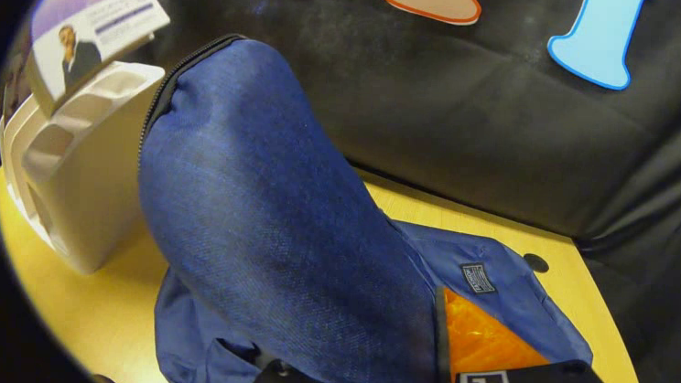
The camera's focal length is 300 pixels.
The surface at x=378, y=89 vs the surface at x=490, y=59: is the first one farther from the camera? Return a boolean.
True

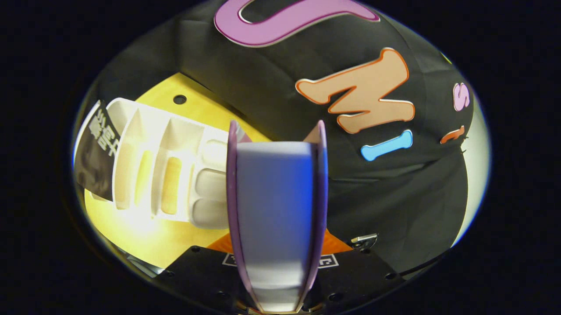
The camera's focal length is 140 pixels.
The surface at x=340, y=120 vs the surface at x=249, y=171: is the first one farther from the camera? Return a boolean.
True

